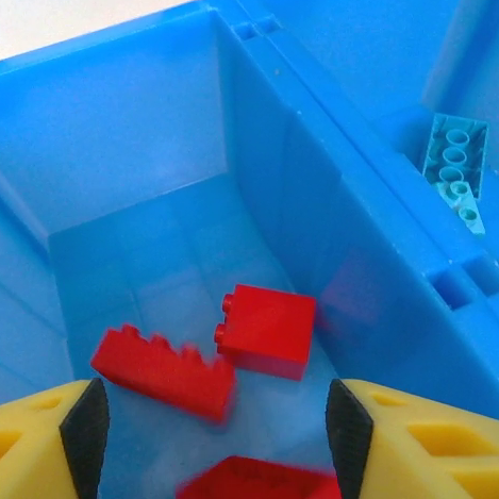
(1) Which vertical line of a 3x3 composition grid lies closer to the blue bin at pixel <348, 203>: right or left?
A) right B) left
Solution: A) right
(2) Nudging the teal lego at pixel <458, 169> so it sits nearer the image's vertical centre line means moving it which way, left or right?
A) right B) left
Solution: B) left
